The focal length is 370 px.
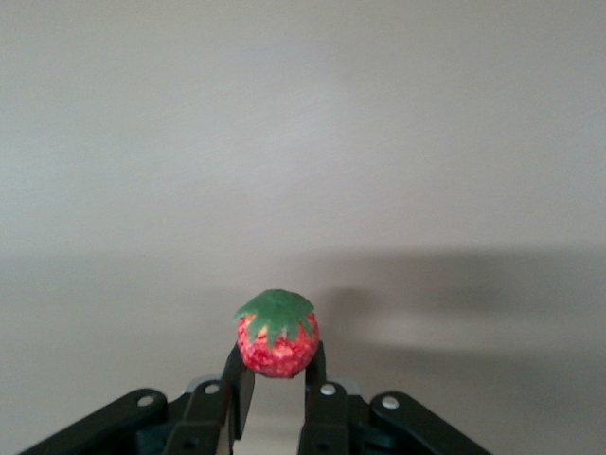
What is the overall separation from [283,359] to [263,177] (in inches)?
3.80

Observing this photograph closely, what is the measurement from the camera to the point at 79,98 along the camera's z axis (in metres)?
0.208

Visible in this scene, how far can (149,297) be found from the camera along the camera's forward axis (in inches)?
8.20

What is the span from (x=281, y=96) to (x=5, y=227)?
0.613 ft

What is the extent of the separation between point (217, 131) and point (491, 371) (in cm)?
18.7

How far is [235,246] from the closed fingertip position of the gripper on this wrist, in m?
0.067

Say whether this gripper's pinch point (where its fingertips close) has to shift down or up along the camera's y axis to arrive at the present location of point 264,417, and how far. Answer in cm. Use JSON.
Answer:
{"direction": "down", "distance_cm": 4.5}

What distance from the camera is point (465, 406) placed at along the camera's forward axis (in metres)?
0.185

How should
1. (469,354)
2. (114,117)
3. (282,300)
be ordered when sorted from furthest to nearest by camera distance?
(114,117) > (469,354) > (282,300)

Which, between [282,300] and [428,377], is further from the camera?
[428,377]

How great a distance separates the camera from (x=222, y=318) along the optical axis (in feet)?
0.664

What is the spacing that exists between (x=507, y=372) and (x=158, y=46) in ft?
0.818

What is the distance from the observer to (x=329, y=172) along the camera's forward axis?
0.618ft

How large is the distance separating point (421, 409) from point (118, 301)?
0.581 feet

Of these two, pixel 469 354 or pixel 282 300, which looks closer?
pixel 282 300

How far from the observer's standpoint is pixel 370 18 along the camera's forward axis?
180 mm

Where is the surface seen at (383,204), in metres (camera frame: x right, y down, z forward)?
(0.039, -0.012, 0.185)

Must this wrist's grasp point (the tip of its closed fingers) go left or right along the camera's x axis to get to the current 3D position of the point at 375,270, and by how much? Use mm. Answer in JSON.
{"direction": "right", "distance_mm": 47}

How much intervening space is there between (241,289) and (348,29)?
0.476ft

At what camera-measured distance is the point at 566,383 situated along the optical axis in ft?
0.578

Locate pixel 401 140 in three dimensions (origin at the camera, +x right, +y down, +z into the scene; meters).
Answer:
(0.047, -0.044, 0.182)

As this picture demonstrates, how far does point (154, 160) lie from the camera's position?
20.3 cm

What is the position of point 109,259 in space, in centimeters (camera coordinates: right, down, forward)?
(-11.4, 1.8, 21.1)

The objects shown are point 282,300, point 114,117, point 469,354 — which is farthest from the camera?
point 114,117

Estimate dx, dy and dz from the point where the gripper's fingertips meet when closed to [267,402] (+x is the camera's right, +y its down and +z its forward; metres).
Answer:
(-0.010, 0.036, 0.038)

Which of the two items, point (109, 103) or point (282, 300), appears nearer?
point (282, 300)

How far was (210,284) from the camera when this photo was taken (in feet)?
0.663
